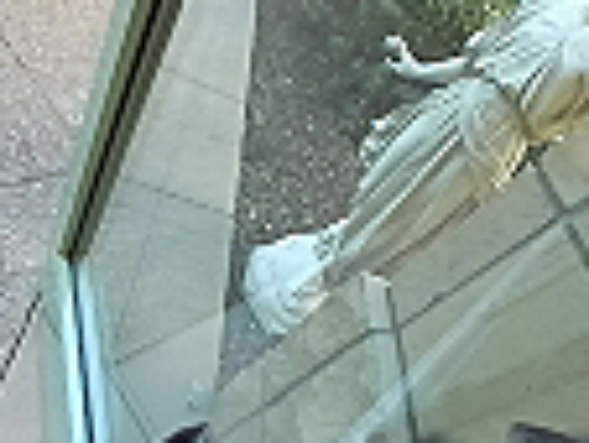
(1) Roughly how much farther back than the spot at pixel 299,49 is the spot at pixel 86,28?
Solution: It's 5.4 feet farther away.
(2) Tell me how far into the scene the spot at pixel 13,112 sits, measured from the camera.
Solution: Its depth is about 5.3 feet.
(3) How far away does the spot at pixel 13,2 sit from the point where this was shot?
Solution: It's roughly 6.4 feet from the lens.
